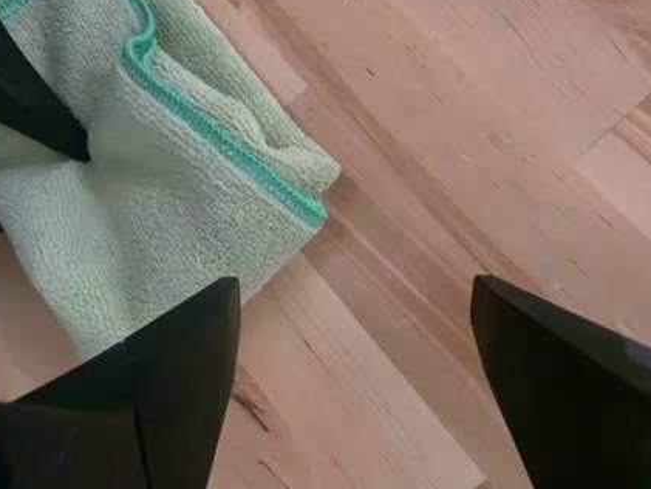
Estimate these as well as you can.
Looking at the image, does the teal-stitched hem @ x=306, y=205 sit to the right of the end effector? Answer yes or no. No.
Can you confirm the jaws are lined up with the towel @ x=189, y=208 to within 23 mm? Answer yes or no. No.
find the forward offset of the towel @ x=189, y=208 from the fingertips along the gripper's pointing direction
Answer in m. 0.073
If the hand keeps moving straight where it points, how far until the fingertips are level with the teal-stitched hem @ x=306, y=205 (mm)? 70
